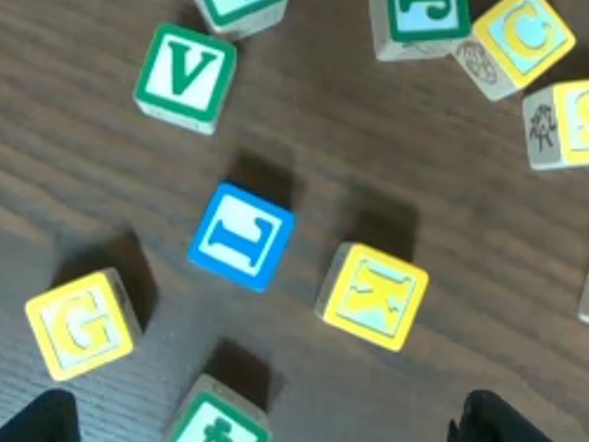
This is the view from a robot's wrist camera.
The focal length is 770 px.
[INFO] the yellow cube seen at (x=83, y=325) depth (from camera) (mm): 266
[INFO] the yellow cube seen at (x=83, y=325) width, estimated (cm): 3.3
